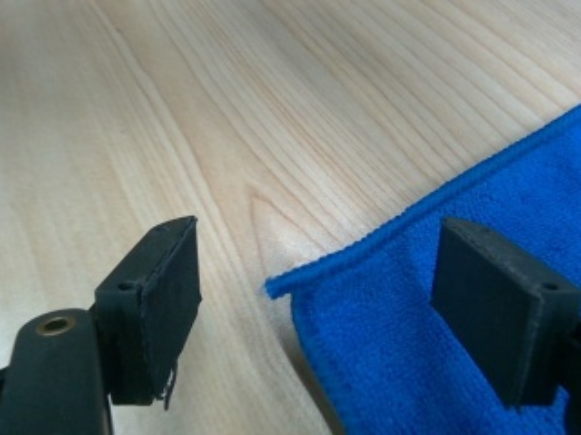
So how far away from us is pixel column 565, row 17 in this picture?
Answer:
7.1 inches
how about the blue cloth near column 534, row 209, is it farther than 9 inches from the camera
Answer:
no
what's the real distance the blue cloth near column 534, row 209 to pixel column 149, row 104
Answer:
5.9 inches
